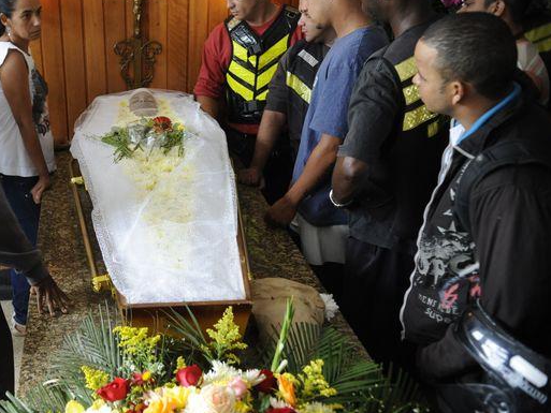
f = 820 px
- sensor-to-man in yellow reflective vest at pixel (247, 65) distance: 3.69 meters
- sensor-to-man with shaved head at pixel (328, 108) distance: 3.01 meters
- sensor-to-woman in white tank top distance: 3.39 meters
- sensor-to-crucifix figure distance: 3.99 meters
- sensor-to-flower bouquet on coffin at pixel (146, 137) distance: 3.23 meters
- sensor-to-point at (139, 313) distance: 2.41 meters
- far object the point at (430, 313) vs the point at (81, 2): the point at (81, 2)
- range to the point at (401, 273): 2.91 meters
